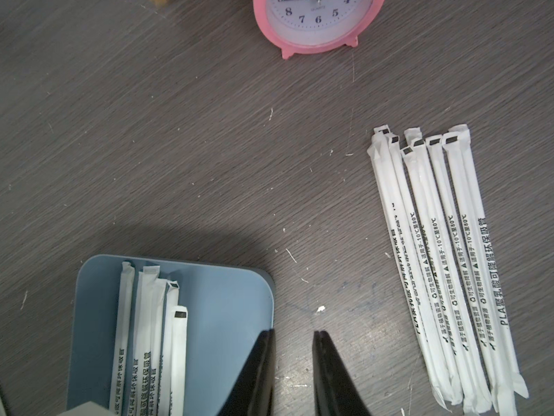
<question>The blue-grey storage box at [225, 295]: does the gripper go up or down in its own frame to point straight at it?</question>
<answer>To aim directly at the blue-grey storage box at [225, 295], the end effector must shift, in its own frame, down.</answer>
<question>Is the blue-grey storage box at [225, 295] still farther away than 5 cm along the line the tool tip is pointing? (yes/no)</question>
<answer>yes</answer>
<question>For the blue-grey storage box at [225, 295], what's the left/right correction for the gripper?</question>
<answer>7.8 cm left to line up with the blue-grey storage box at [225, 295].</answer>
